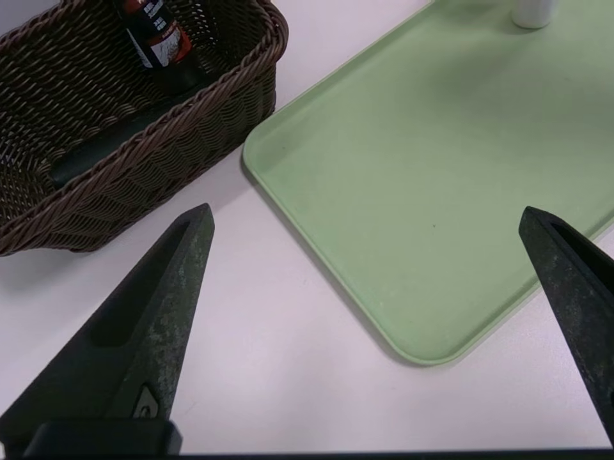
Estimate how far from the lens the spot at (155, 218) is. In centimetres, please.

40.0 centimetres

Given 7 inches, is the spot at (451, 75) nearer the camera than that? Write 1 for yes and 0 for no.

0

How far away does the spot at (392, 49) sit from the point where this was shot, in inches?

16.2 inches

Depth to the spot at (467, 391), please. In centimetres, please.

27.1 centimetres

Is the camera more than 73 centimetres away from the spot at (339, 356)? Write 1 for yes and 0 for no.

0

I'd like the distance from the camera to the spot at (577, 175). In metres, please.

0.310 metres

